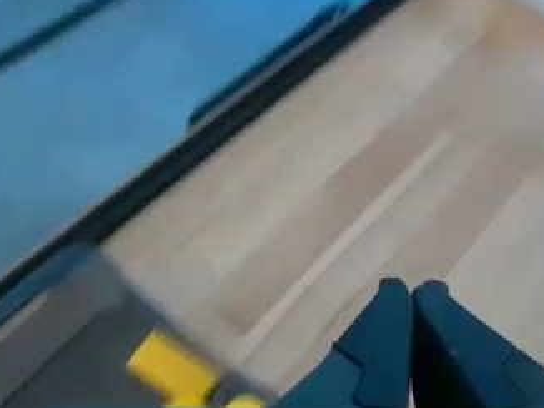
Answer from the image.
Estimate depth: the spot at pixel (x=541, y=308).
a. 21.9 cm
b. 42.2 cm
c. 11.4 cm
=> b. 42.2 cm
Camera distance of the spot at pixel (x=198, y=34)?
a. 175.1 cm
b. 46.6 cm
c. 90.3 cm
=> a. 175.1 cm
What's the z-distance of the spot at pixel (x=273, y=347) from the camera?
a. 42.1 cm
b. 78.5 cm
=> a. 42.1 cm
